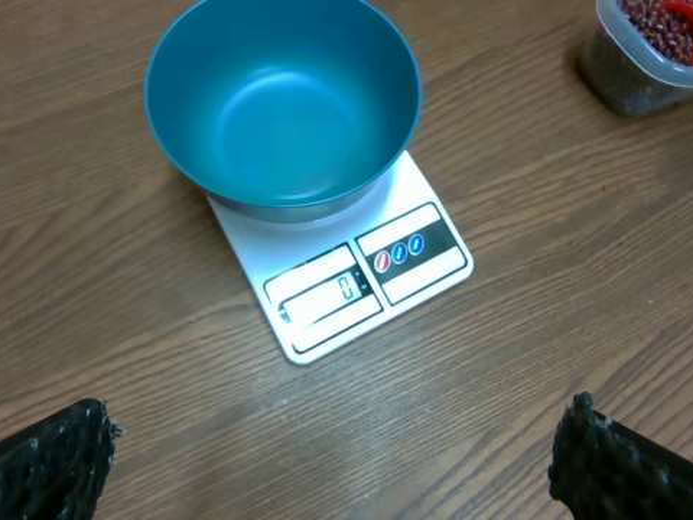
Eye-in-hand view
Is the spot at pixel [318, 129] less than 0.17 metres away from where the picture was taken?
no
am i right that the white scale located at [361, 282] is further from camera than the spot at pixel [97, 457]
yes
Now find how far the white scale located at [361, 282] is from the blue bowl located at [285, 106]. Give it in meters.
0.143 metres
